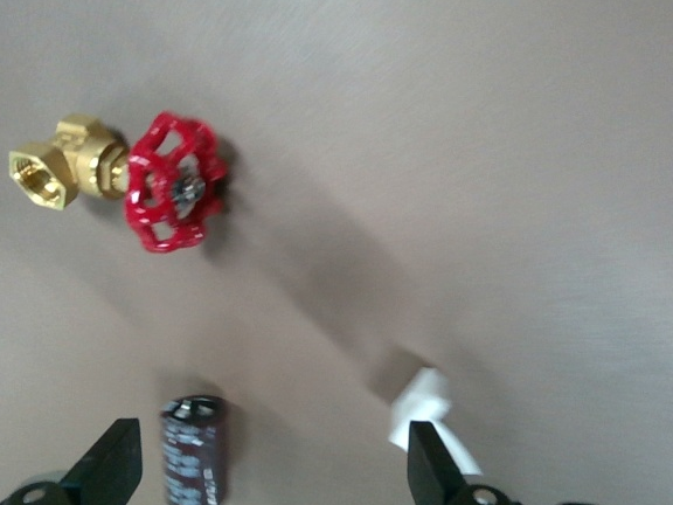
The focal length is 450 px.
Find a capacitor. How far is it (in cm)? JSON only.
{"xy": [194, 471], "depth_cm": 19.7}
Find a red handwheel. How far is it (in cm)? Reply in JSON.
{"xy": [148, 181], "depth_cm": 14.9}
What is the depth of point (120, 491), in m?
0.134
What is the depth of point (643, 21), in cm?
14.8
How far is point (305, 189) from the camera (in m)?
0.183
